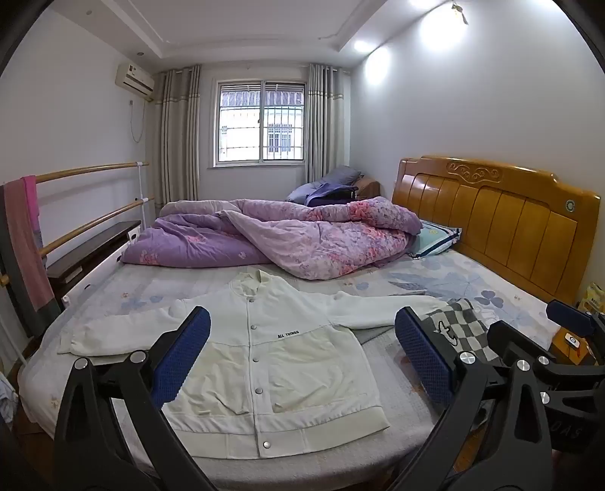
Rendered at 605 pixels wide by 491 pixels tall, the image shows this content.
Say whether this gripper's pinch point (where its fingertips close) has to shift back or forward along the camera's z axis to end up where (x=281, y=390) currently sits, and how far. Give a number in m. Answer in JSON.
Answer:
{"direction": "forward", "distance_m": 0.295}

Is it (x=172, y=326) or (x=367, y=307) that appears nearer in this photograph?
(x=172, y=326)

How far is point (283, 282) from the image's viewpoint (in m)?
0.77

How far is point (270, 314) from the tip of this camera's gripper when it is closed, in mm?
547

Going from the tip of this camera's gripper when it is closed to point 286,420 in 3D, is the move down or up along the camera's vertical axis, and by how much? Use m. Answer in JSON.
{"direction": "down", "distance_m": 0.314}

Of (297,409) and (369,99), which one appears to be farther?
(369,99)

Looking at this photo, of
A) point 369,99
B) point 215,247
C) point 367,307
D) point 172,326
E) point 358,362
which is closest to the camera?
point 358,362

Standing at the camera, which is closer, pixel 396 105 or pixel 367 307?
pixel 367 307

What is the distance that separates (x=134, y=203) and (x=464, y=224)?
9.964ft

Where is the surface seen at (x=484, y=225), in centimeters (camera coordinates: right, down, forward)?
(102.4, -9.3, 101.1)

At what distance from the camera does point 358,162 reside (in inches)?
122.33

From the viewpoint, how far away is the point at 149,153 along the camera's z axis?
8.870 feet

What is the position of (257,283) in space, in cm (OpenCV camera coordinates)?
(-14.6, 13.8, 75.5)

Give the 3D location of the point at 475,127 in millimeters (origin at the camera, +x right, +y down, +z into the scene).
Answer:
(1154, -758, 1079)

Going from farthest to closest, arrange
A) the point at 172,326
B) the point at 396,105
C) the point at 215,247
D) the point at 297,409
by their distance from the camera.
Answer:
the point at 396,105 > the point at 215,247 > the point at 172,326 > the point at 297,409

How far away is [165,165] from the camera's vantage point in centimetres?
280.5

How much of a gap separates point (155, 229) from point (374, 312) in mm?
1214

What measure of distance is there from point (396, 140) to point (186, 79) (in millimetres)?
2971

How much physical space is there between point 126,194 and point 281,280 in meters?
2.65

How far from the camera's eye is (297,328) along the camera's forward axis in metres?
0.58

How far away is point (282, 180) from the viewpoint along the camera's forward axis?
3.37 m

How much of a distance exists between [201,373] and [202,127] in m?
3.35

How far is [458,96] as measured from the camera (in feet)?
3.78

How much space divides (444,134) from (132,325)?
7.070 feet

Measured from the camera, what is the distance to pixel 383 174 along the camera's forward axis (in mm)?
2466

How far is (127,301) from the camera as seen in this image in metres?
0.68

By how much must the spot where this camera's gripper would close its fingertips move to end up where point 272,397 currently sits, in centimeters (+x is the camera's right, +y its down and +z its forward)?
(-6.2, 29.2, 27.9)
